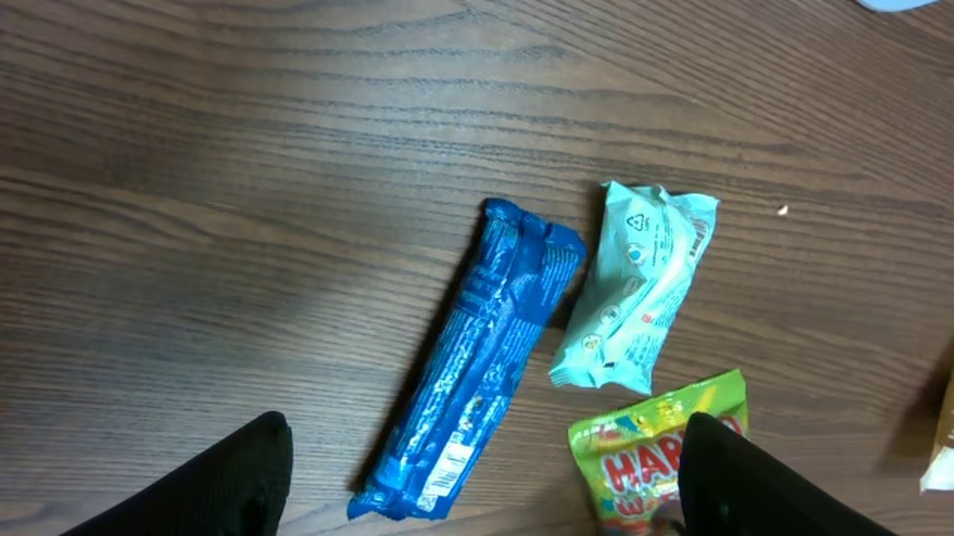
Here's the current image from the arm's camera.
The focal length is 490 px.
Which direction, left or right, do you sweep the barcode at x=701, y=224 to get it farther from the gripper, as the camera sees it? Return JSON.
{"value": "right"}
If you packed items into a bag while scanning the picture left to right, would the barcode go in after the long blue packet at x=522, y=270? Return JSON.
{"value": "yes"}
